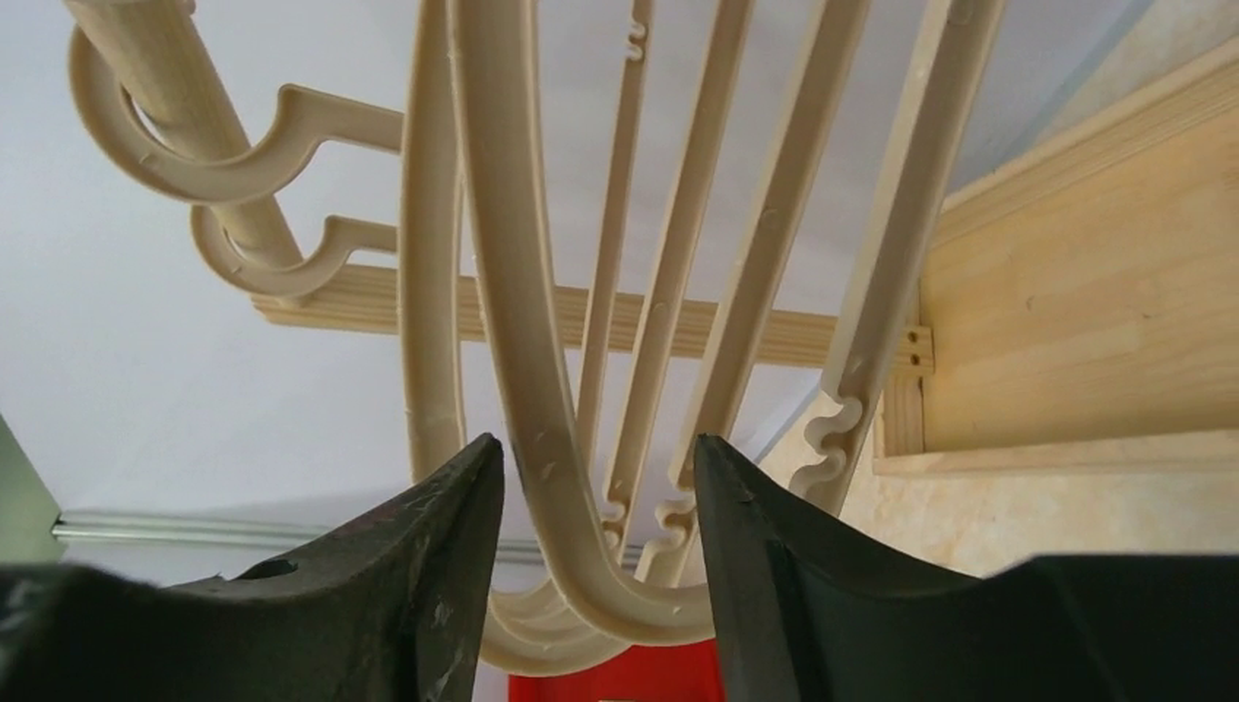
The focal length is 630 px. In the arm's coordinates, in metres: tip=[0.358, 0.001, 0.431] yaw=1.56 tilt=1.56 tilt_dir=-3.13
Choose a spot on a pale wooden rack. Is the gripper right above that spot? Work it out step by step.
Pale wooden rack: pixel (595, 610)
Where the gripper would land: right of the image
Offset right in the image ≈ -0.020 m
Offset up in the image ≈ -0.033 m
Image right, in the arm's axes = (cos(yaw), sin(yaw)) = (cos(1.56), sin(1.56)) = (0.011, 1.000)
Image up, in the arm's axes = (-sin(yaw), cos(yaw)) = (-1.000, 0.011)
Move = offset right × image right + offset up × image up = -0.020 × (0.011, 1.000) + (-0.033) × (-1.000, 0.011) = (0.033, -0.020) m
New position = tip + move = (0.358, 0.001) + (0.033, -0.020) = (0.391, -0.019) m
Length of the move = √(0.033² + (-0.020)²) = 0.039 m
Lined up (within 0.02 m)? 0.039 ≥ 0.02, so no
